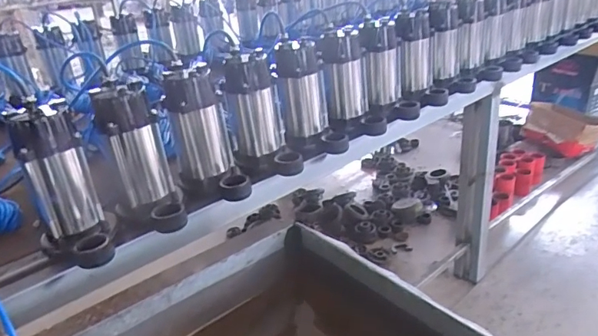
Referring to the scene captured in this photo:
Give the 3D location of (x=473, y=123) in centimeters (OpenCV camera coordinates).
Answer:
(53.9, -13.7, 145.1)

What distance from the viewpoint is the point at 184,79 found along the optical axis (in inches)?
31.45

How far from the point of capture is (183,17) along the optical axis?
5.950 ft

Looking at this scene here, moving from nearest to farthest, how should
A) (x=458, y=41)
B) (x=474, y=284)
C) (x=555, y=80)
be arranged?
(x=458, y=41) < (x=474, y=284) < (x=555, y=80)

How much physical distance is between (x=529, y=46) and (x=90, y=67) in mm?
1399

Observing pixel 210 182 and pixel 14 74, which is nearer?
pixel 210 182

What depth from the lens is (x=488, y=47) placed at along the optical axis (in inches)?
57.37

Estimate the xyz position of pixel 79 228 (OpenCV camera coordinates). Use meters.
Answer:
(-0.351, 0.096, 0.749)

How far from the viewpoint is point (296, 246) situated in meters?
0.791

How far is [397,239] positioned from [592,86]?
147.4cm

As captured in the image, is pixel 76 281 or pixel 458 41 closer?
pixel 76 281

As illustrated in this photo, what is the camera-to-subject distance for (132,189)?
798 millimetres

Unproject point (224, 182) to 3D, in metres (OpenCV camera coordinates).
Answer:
(-0.135, 0.026, 0.847)

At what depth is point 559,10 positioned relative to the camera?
5.204 ft

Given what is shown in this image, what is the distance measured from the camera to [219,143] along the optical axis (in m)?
0.892

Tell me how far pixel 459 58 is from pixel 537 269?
0.851 metres

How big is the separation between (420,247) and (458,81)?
915 millimetres

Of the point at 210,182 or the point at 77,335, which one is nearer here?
the point at 77,335

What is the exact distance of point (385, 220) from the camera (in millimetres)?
2046

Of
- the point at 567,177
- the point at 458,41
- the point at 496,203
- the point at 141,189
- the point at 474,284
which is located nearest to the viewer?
the point at 141,189

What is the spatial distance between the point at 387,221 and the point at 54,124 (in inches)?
62.26

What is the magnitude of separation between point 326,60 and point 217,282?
21.46 inches

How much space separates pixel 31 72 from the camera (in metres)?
1.519
